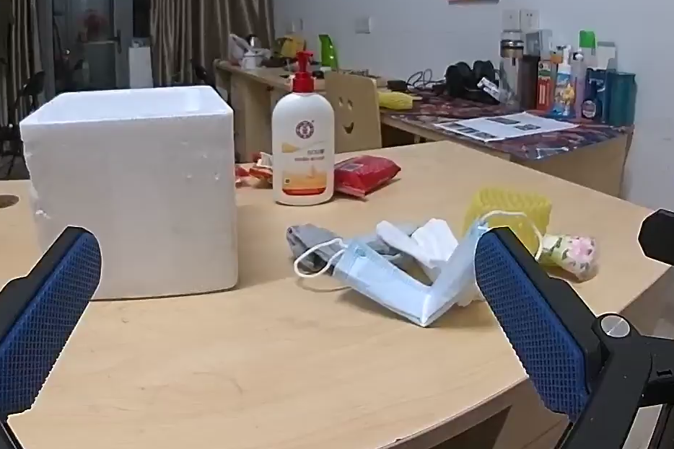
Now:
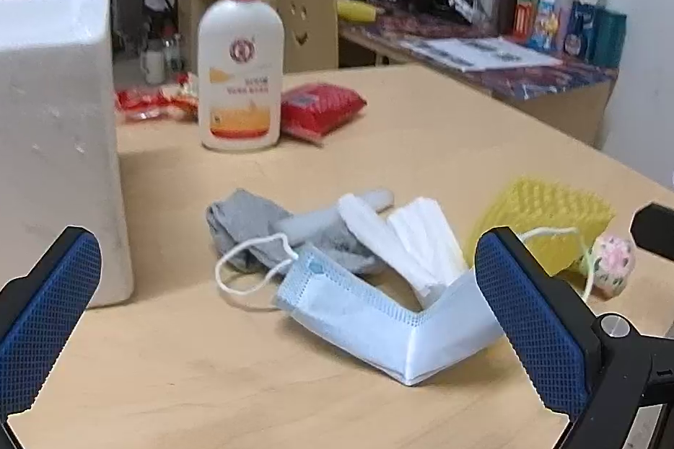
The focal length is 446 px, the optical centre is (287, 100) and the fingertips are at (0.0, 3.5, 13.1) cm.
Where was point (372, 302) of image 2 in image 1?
[398, 277]
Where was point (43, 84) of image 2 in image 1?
[198, 139]
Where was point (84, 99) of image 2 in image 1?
[222, 148]
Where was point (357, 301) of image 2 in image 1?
[388, 275]
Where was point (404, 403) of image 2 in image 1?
[421, 337]
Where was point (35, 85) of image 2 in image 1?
[194, 139]
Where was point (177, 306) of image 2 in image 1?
[266, 290]
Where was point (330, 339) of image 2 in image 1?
[369, 295]
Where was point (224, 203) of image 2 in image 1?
[299, 227]
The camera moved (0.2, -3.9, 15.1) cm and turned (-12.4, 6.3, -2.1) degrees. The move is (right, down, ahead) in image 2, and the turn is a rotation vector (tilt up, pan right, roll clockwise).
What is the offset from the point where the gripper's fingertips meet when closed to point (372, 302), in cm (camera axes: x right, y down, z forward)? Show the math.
Same point in image 1: (398, 277)
Lens distortion: noticeable, but triangulation still works here
Corrected for the turn = (398, 277) rotated by (12.4, -6.3, 2.1) degrees = (338, 173)
Parallax in y = 173 - 302 = -129 px
Pixels from centre = 173 - 100 = 73 px
Depth = (focal length × move down - pixels from centre × move ahead) / parallax = (446 × (-3.9) - 73 × 15.1) / (-129) = (-1739.4 - 1102.3) / (-129) = -2841.7 / (-129) = 22.0 cm
Right of the camera ≈ 4.6 cm
Down from the camera ≈ 10.9 cm
Offset = (right, down, depth) - fingertips = (4.6, 10.9, 22.0) - (0.0, 3.5, 13.1) = (4.6, 7.4, 8.9) cm
Between the fingers? no
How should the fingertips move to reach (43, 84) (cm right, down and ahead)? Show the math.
Same point in image 1: (198, 139)
Lens distortion: too large to triangulate
Depth by eye ≈ 17.4 cm
Right of the camera ≈ -10.7 cm
Down from the camera ≈ -0.7 cm
Offset = (right, down, depth) - fingertips = (-10.7, -0.7, 17.4) - (0.0, 3.5, 13.1) = (-10.7, -4.2, 4.3) cm
Between the fingers? no
